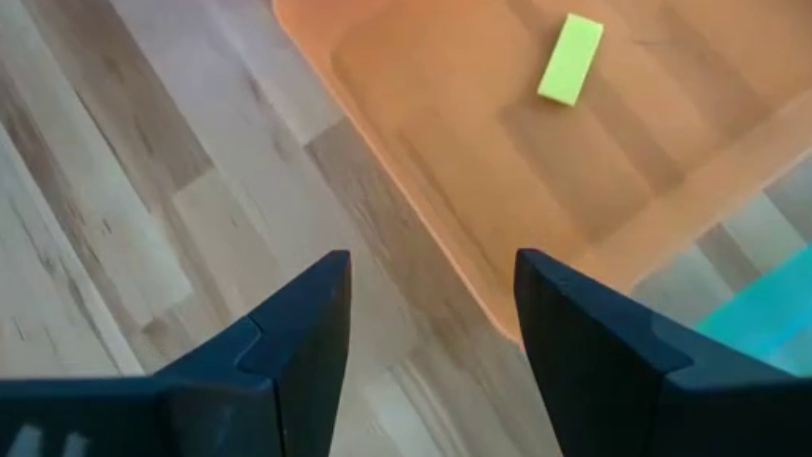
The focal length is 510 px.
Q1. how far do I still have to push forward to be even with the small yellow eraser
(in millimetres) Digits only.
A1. 166

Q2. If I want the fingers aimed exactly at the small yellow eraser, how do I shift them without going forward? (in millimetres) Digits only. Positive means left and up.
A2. -76, 11

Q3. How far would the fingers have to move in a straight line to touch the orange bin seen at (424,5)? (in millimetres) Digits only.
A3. 206

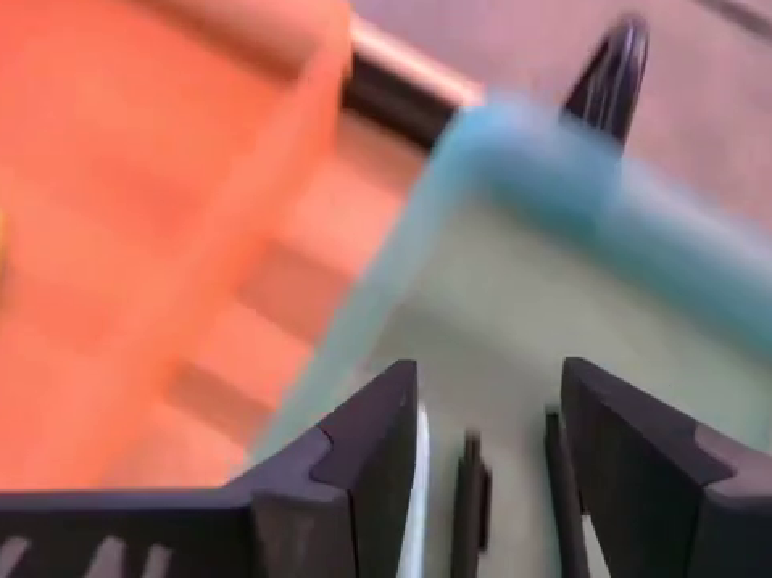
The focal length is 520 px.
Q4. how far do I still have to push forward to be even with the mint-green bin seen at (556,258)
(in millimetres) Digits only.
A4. 124

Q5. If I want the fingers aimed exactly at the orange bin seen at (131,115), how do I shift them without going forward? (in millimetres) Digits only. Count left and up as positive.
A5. 143, 49

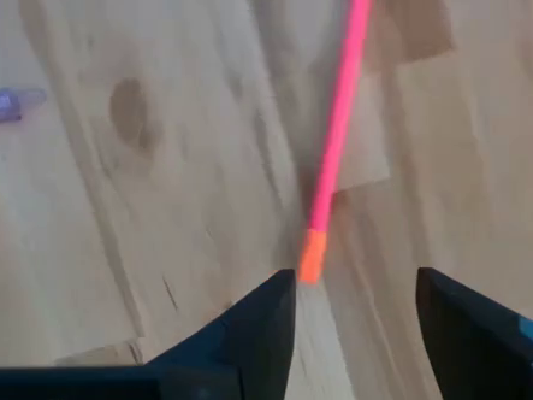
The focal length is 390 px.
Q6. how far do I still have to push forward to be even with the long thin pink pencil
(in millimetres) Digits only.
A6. 66

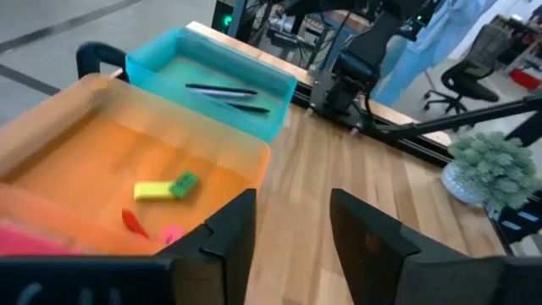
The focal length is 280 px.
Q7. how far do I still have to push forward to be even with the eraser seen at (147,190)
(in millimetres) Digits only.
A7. 196

